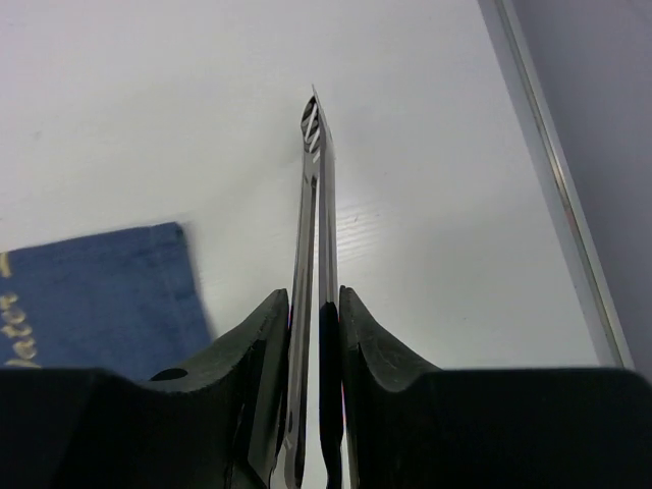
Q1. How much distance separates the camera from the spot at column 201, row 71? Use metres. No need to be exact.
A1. Approximately 0.35 metres.

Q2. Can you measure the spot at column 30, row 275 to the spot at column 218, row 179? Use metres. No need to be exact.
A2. About 0.17 metres, straight-line.

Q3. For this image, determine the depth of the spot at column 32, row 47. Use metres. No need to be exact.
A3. I'd say 0.34 metres.

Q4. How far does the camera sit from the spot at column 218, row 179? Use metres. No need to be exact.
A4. Maybe 0.34 metres.

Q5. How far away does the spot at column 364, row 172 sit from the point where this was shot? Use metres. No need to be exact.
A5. 0.36 metres, roughly.

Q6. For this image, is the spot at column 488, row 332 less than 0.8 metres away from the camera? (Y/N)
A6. Y.

